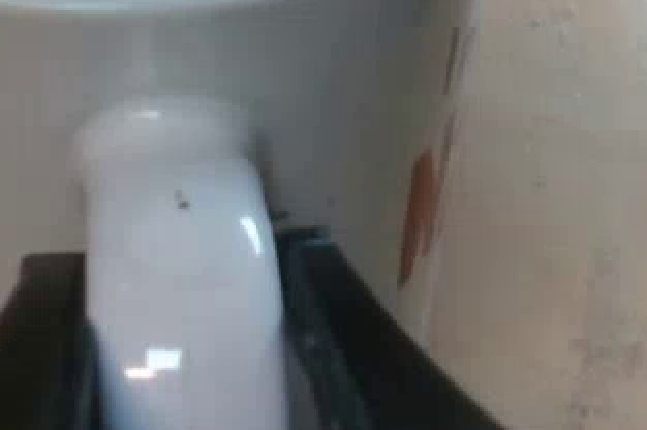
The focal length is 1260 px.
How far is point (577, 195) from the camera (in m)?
0.292
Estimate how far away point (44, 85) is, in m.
0.122
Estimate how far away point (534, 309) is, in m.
0.272
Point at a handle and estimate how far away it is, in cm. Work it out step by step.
Location: (180, 257)
Edge pixels: (85, 317), (283, 307)
Size in pixels = √((283 - 85)² + (317 - 307)²) = 198 px
True size ≈ 1.5 cm
Depth = focal length · true size / size in pixels = 1260 · 1.5 / 198 = 9.5 cm
